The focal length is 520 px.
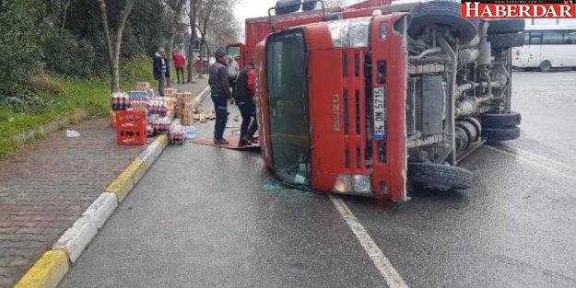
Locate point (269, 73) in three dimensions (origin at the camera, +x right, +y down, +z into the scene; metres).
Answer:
(-0.23, -0.90, 6.55)

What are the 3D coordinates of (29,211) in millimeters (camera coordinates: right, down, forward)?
(-2654, 692, 5305)

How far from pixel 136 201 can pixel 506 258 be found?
4.13 metres

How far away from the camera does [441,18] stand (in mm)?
5879

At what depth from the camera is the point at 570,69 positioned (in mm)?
34000

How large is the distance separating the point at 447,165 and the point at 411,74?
1.20 m

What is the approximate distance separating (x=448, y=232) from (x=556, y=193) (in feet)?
6.73

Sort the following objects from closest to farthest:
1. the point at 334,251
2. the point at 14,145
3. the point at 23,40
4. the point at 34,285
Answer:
the point at 34,285 → the point at 334,251 → the point at 14,145 → the point at 23,40

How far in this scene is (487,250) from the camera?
4.48 metres

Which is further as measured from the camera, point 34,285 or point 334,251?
point 334,251

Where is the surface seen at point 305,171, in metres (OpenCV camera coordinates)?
(0.22, 0.34, 6.38)

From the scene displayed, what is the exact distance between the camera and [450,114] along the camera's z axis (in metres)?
6.21

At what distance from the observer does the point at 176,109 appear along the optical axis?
42.8 ft

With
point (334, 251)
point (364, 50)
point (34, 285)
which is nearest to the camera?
point (34, 285)

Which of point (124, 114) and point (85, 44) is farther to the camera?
point (85, 44)

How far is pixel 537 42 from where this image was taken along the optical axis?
106ft

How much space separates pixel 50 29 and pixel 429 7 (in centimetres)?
1269

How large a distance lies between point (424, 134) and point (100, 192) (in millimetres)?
3815

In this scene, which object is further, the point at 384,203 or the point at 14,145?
the point at 14,145

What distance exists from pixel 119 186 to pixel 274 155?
6.50ft

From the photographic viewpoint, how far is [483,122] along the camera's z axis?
903cm

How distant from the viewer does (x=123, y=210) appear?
19.2ft

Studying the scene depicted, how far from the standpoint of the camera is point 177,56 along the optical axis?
80.0ft
